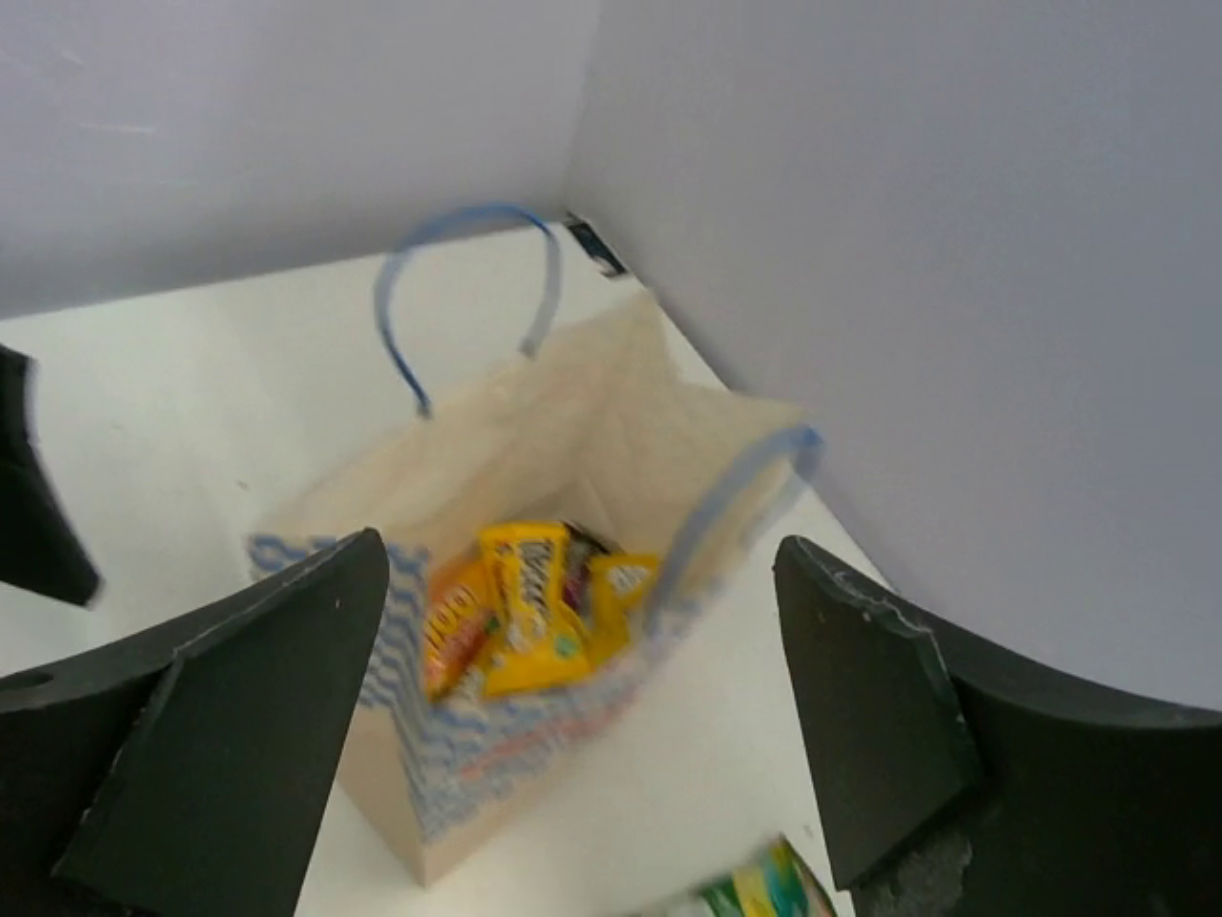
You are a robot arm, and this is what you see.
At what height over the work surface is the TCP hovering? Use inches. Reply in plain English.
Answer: I'd estimate 17.1 in.
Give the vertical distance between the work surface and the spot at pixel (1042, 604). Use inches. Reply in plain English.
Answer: Its height is 4.4 in.
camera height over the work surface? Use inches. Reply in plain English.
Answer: It's 22.1 in up.
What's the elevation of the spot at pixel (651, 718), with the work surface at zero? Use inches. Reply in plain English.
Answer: It's 0.0 in up.
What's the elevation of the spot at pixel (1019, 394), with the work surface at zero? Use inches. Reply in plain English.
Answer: It's 8.8 in up.
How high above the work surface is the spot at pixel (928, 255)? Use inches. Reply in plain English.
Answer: It's 9.9 in up.
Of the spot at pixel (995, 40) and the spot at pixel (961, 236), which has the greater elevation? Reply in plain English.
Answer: It's the spot at pixel (995, 40).
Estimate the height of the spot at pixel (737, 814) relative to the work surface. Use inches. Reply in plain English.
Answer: It's 0.0 in up.
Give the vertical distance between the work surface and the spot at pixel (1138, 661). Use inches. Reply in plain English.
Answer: Its height is 5.6 in.
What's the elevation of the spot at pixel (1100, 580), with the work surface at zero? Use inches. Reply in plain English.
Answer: Its height is 6.5 in.
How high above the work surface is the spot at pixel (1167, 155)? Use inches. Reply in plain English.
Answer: Its height is 15.8 in.
